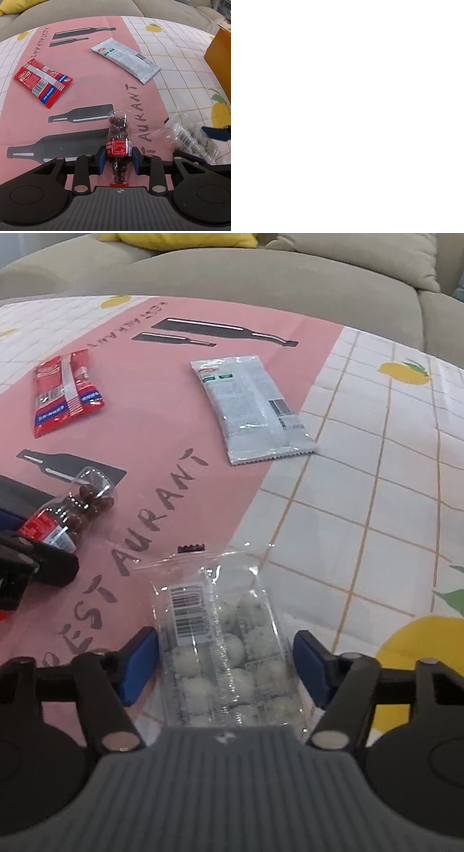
Euclidean the spot at (130,11)–the tablecloth at (91,92) = 45 cm
the long silver-grey packet at (126,59) range from camera = 23 cm
depth order the spot at (175,206) vs the spot at (19,78) - farther = The spot at (19,78)
